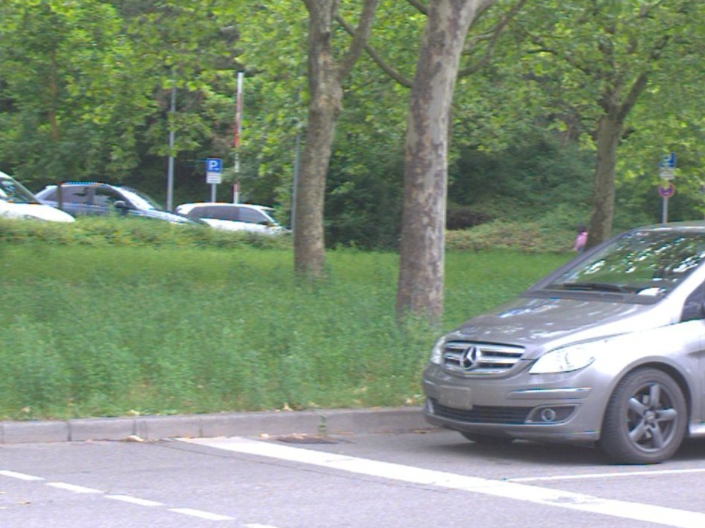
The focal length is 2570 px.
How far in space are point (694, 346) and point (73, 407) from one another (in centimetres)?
415

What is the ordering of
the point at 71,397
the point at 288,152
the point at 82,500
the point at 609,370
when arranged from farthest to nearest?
the point at 288,152
the point at 71,397
the point at 609,370
the point at 82,500

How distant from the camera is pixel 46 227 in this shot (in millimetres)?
45345

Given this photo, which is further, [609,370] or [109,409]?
[109,409]

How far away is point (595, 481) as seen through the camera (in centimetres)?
1531

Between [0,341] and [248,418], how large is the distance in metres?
2.88

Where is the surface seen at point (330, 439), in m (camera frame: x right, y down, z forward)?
(-0.15, 1.20, 17.77)

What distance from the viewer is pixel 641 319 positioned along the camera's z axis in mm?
16473

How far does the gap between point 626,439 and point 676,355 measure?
2.11 ft

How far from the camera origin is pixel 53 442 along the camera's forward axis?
54.9 feet

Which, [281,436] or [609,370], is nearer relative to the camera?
[609,370]

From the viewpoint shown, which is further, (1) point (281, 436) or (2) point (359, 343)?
(2) point (359, 343)

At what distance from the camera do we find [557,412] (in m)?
16.2

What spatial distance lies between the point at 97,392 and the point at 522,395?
3.32 meters

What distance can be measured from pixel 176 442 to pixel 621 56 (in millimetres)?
32591

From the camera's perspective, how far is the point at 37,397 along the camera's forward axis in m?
17.4

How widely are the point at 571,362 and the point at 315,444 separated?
207 cm

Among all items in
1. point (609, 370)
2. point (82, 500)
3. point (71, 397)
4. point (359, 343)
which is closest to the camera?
point (82, 500)

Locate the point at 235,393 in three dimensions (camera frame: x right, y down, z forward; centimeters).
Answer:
(-82, 91, 1813)

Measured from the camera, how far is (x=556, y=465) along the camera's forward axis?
642 inches

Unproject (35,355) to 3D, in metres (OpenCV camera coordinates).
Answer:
(-2.18, 0.63, 17.73)

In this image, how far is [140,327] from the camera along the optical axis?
20.1m

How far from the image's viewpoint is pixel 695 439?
53.8ft
